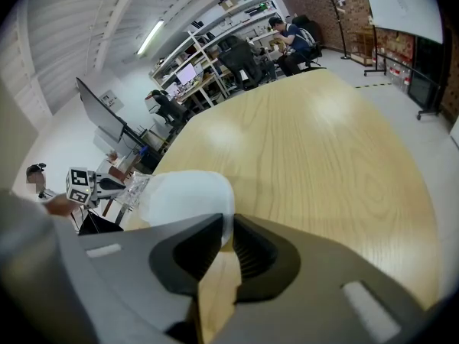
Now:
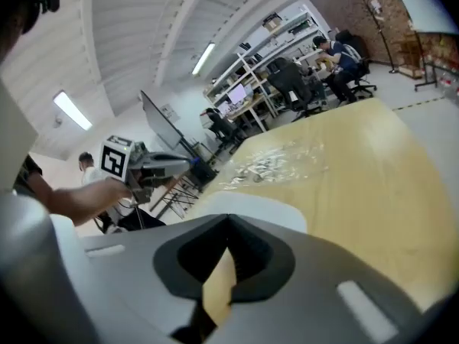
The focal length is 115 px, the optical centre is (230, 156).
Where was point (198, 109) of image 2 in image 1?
[144, 93]
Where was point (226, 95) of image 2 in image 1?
[174, 76]
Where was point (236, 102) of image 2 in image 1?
[185, 83]
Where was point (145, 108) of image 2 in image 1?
[83, 98]
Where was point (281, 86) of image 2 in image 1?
[232, 65]
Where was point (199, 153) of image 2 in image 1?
[148, 141]
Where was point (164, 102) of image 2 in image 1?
[105, 88]
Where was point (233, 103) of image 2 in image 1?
[182, 84]
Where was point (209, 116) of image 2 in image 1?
[155, 99]
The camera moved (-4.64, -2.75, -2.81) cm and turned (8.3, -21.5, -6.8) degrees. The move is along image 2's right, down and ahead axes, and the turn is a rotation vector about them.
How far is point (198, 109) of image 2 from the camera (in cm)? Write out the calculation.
In image 1: (144, 93)
Lens distortion: too large to triangulate
Estimated depth: about 359.0 cm
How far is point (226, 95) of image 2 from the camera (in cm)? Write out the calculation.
In image 1: (174, 76)
Lens distortion: too large to triangulate
Estimated depth: about 373.1 cm
